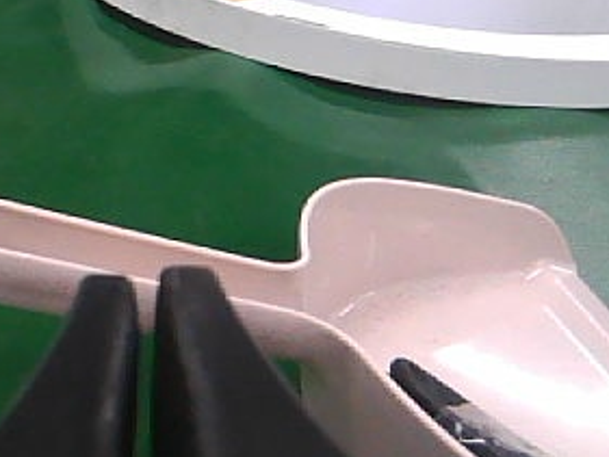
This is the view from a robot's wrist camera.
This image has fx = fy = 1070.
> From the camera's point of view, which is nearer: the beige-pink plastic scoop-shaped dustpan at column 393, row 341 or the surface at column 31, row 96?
The beige-pink plastic scoop-shaped dustpan at column 393, row 341.
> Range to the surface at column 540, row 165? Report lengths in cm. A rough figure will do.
60 centimetres.
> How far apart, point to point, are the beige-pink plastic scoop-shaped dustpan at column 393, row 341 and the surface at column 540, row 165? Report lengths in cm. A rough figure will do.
21 centimetres.
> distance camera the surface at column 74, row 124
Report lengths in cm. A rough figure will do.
55 centimetres.
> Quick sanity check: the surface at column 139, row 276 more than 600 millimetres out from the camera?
Nope.
